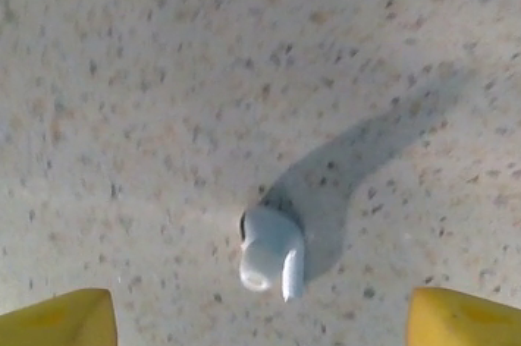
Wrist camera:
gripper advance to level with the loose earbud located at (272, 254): 51 mm
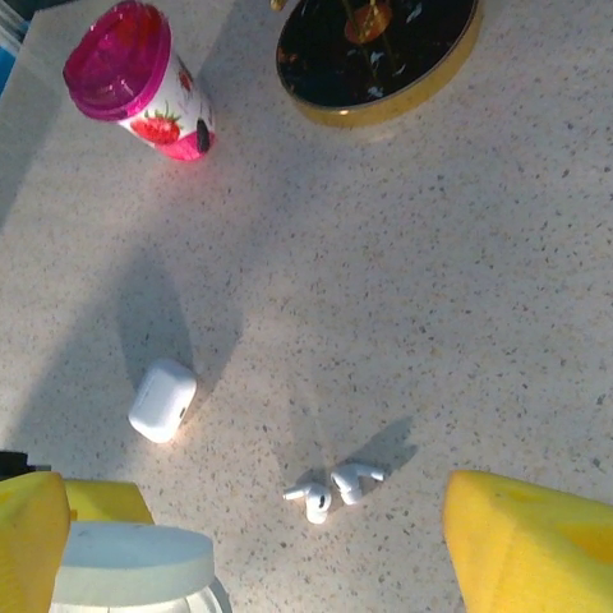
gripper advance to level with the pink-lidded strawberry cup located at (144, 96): 326 mm
